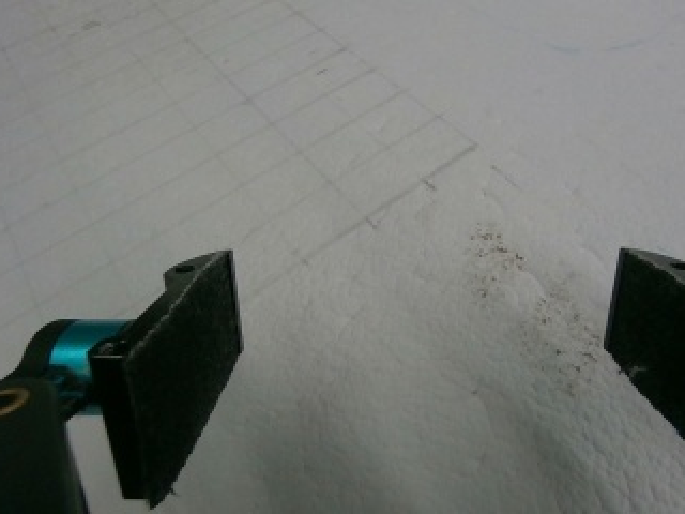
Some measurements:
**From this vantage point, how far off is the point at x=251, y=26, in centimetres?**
21.6 cm.

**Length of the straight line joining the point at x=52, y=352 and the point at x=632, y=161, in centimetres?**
16.2 cm.

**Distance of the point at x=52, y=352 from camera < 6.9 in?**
Yep.

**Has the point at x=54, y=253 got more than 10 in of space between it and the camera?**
Nope.

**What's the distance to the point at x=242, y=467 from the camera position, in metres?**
0.111 m.

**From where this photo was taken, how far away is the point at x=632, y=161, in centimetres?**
14.5 cm.

